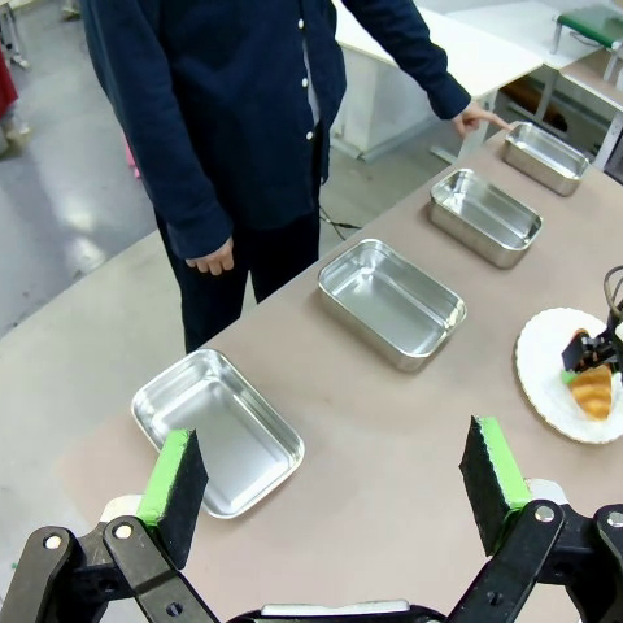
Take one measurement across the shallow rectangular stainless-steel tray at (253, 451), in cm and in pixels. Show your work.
Physical size ~ 19.2 cm
Opposite edges: (169, 369), (268, 493)
Size in the image = sqrt((268 - 169)**2 + (493 - 369)**2) = 159 px
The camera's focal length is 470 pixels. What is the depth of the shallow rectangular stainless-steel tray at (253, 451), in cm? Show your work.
Depth = focal length * physical size / size in the image = 470 * 19.2 / 159 = 56.8 cm
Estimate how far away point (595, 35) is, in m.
1.26
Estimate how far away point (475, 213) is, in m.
0.81
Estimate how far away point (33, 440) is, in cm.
144.1
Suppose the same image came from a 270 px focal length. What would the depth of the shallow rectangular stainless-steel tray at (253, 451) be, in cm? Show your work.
Depth = focal length * physical size / size in the image = 270 * 19.2 / 159 = 32.6 cm
